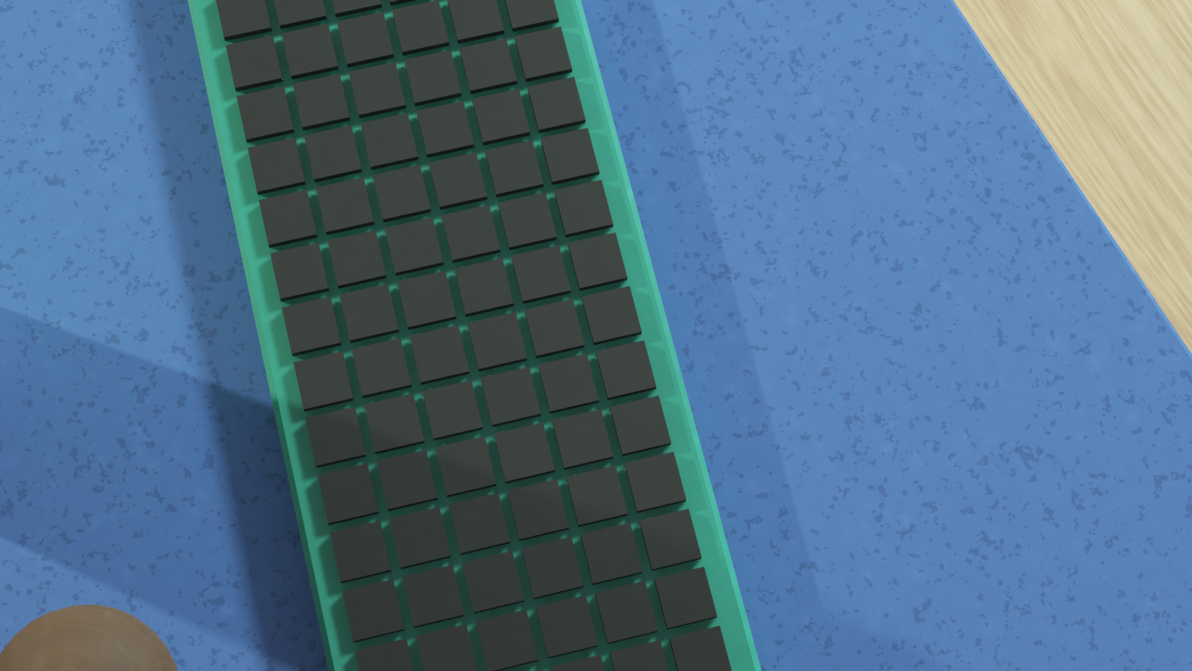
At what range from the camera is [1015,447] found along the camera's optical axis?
2.278 feet

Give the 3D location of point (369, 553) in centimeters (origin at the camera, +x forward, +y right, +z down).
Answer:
(66.2, -7.0, 6.8)

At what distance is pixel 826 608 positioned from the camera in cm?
67.7

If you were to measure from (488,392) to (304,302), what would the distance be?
0.067 metres

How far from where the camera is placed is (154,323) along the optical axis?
2.298ft

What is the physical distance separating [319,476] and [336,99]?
0.129m

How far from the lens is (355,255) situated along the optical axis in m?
0.691

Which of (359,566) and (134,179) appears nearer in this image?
(359,566)

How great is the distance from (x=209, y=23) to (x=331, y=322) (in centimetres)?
11.6

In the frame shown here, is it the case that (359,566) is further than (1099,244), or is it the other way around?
(1099,244)

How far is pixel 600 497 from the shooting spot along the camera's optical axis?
669 mm

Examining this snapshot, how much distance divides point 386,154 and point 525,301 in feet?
0.225

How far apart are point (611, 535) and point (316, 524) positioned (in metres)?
0.093

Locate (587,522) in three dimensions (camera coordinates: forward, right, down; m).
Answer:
(0.666, -0.003, 0.059)

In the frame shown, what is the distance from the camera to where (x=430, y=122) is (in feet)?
2.314

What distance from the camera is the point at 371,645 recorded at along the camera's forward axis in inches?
25.84

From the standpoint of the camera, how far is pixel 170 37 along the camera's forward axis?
2.398 feet

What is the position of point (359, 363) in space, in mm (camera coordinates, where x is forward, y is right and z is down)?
(680, -76, 9)

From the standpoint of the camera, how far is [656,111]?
28.62 inches

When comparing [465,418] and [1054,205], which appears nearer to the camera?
[465,418]

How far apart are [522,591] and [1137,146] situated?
971 mm
